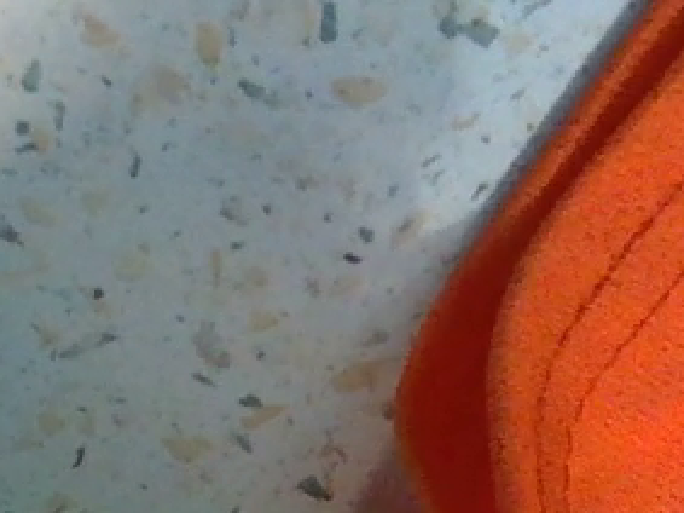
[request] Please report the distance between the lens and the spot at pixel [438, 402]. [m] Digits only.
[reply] 0.087
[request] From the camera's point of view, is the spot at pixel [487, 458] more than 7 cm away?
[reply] yep
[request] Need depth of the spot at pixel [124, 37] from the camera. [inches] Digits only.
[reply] 2.9
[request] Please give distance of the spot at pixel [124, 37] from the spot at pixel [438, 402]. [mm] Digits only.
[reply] 42
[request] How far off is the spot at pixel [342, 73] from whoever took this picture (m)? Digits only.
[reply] 0.078
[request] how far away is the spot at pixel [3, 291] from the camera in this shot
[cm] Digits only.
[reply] 7.6
